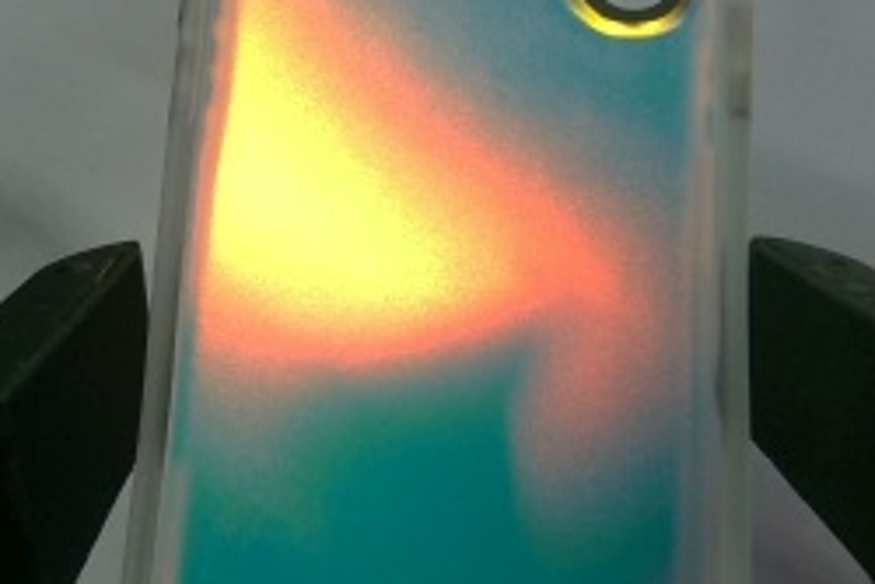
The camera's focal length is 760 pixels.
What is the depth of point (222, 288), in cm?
8.3
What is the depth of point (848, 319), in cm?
7.8
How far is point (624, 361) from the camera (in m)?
0.083
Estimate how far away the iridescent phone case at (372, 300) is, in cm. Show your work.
Real size ≈ 6.6 cm
Edges: (154, 299), (738, 302)
Size in the image = sqrt((738 - 154)^2 + (302 - 299)^2) = 584 px
Distance = focal length * real size / size in the image = 760 * 6.6 / 584 = 8.6 cm
